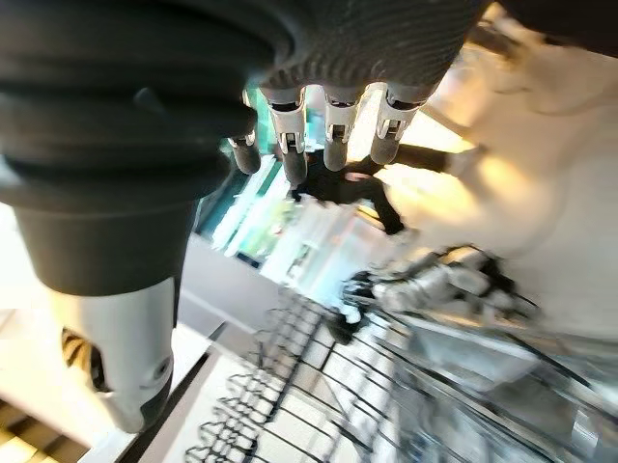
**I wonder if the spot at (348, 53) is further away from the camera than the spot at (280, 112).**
No.

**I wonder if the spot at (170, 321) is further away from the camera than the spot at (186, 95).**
Yes.

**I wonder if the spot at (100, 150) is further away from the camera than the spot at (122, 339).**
No.

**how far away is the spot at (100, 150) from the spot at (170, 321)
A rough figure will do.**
7 cm.

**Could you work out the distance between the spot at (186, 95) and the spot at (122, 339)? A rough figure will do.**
7 cm.

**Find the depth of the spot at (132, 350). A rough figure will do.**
10 cm.

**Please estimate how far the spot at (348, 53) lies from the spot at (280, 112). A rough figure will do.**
6 cm.

